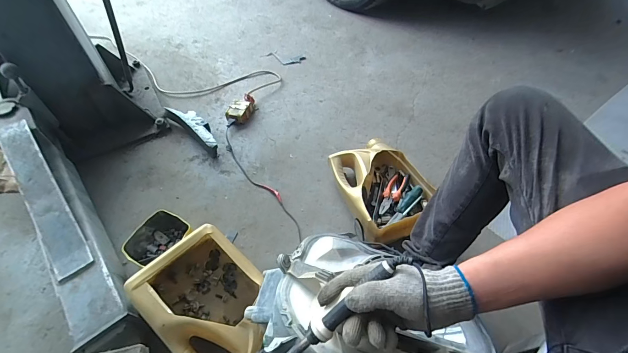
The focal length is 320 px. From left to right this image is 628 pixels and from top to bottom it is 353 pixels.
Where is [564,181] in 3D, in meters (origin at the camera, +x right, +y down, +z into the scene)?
(0.328, 0.006, 0.417)

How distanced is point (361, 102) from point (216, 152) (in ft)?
1.77

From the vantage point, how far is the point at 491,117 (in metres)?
0.50

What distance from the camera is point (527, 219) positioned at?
0.43 m

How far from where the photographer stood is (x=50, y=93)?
3.018 ft

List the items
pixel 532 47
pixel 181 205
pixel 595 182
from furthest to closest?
pixel 532 47
pixel 181 205
pixel 595 182

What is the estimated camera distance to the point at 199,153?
39.92 inches

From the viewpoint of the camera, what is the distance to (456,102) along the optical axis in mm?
1136

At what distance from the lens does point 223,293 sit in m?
0.71

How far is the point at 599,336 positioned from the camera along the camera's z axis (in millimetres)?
323

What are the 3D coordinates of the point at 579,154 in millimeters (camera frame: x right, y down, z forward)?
(359, -30, 432)

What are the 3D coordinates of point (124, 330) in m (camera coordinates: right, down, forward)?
(-0.356, 0.289, 0.599)

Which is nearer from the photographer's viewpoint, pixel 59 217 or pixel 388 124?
pixel 59 217

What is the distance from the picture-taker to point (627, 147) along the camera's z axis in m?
0.99

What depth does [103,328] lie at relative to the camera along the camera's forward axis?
1.902ft

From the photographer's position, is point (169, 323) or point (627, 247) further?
point (169, 323)

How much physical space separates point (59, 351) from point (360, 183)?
763 mm

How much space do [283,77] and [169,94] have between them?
44.4 centimetres

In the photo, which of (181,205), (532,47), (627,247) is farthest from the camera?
(532,47)

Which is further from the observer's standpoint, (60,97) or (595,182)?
(60,97)

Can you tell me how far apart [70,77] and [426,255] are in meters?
1.07

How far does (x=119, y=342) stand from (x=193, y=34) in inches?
54.72

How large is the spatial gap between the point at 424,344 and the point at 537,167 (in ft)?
0.92
